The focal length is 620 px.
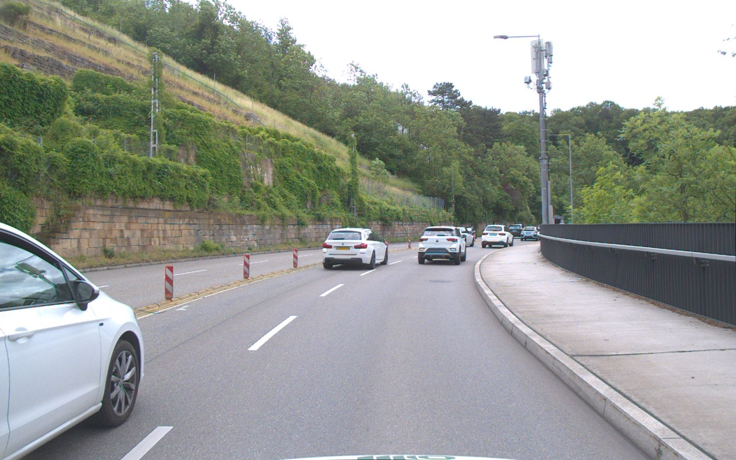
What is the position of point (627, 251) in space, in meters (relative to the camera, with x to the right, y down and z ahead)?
(4.96, 0.48, 12.11)

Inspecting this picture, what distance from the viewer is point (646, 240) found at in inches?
442

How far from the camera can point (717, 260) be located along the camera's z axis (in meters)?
8.54

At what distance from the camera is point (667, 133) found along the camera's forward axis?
1513cm

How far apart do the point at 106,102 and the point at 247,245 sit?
32.8 feet

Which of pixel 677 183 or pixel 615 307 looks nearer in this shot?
pixel 615 307

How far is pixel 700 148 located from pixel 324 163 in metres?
37.4

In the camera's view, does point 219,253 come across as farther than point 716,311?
Yes

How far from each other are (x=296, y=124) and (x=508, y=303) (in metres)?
70.7

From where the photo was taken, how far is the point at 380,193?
203ft

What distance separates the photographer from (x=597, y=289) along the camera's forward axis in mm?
12680

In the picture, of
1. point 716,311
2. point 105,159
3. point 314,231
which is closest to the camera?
point 716,311

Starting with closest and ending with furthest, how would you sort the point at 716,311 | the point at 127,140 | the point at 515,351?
the point at 515,351 → the point at 716,311 → the point at 127,140

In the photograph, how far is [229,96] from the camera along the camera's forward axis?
56.3 metres

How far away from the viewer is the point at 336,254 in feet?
70.3

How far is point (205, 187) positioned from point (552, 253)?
17.8 m

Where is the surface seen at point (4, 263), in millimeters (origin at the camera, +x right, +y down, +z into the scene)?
(-2082, 198, 3487)

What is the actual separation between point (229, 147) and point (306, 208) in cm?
860

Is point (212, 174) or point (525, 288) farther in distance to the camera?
point (212, 174)

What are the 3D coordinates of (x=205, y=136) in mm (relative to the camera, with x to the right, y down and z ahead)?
(-9393, -4781, 34461)

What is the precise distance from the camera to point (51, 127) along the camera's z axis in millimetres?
23720

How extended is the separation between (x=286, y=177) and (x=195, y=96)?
1348 cm

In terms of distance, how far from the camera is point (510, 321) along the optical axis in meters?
9.63
